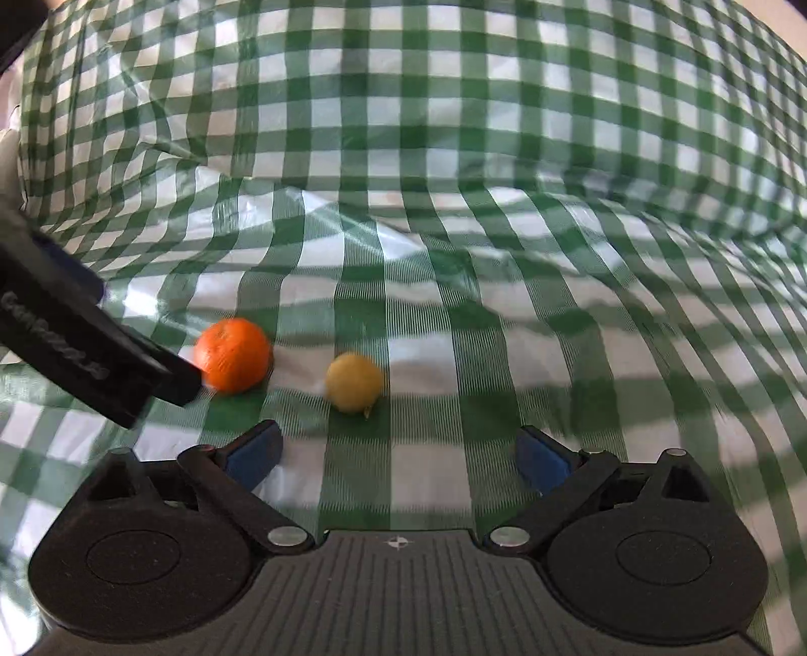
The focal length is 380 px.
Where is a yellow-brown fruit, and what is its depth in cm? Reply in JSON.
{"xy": [354, 381], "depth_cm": 15.8}
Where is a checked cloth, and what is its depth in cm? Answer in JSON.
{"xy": [454, 151], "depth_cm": 34.9}
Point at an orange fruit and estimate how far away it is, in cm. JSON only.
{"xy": [232, 361], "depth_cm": 15.5}
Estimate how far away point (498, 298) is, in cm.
21.3
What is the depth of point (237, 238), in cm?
27.7
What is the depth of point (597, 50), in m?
0.28
